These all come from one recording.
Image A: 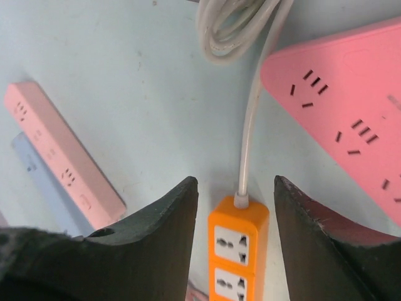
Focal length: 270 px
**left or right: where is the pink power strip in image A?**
left

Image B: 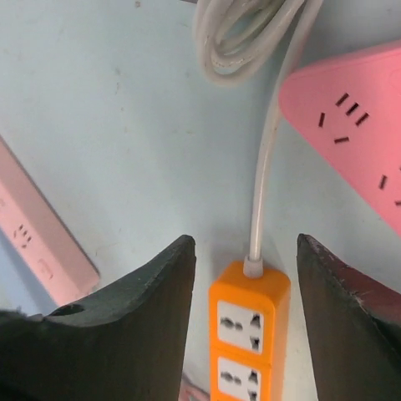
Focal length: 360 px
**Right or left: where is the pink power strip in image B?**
left

